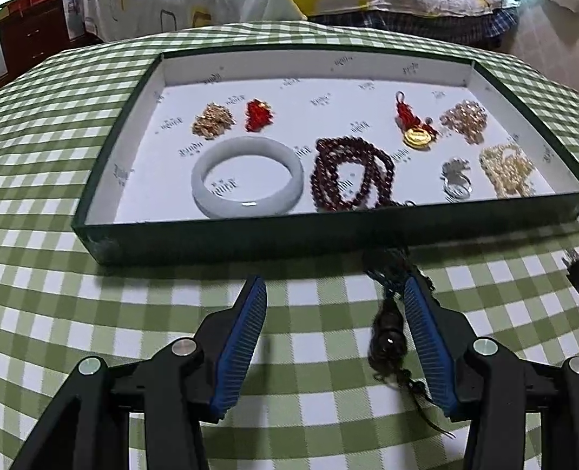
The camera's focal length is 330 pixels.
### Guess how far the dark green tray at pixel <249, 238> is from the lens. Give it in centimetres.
That's 15.4 centimetres.

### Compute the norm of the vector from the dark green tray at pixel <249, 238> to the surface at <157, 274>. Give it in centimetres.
It comes to 5.6 centimetres.

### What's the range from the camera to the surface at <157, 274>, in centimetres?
16.6 centimetres or so.

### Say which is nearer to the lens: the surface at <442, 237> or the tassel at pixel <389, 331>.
The tassel at pixel <389, 331> is closest.

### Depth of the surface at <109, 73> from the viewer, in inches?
I'd say 12.6 inches.

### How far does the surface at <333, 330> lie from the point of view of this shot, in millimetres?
Close to 149 millimetres.

